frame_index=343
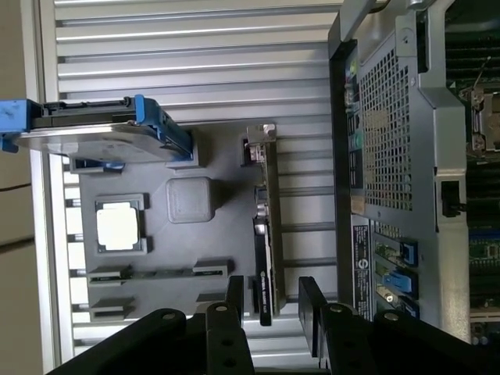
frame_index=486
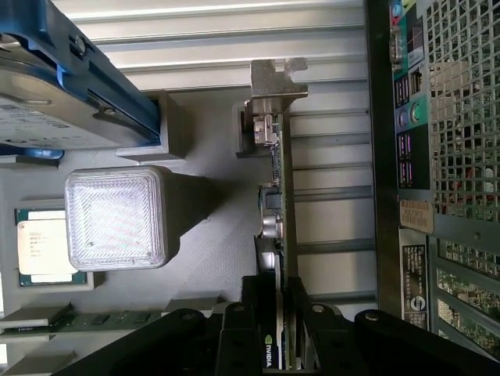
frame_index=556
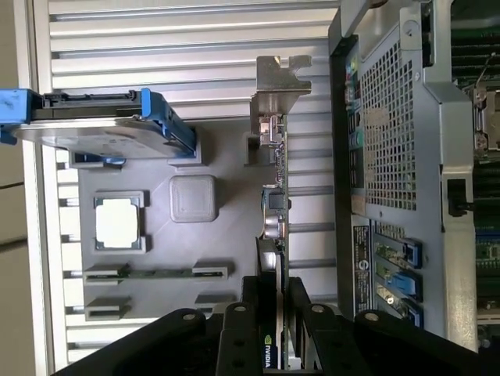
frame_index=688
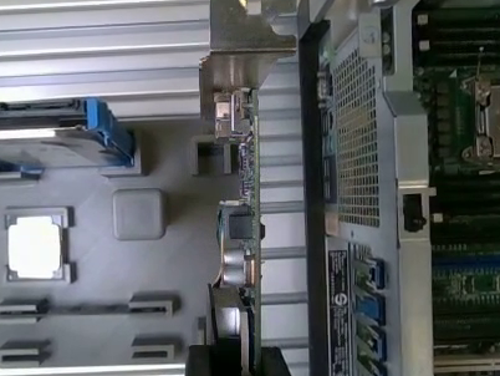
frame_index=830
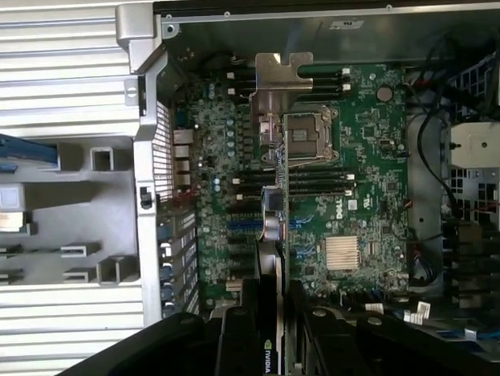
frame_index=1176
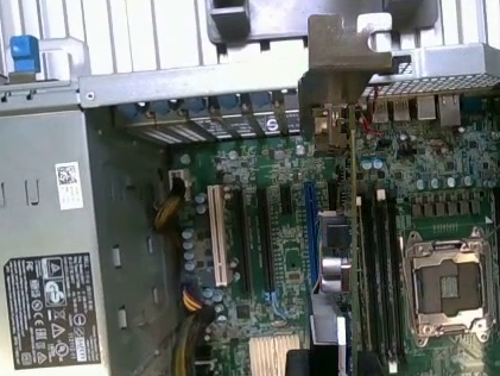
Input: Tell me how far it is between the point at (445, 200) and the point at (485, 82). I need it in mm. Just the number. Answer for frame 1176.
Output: 123
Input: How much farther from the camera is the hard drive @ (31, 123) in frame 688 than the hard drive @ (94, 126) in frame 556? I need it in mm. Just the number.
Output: 78
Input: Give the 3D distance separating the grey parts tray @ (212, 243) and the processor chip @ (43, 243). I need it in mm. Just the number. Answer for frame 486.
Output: 114
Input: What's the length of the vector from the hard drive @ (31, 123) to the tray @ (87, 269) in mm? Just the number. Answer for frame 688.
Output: 175
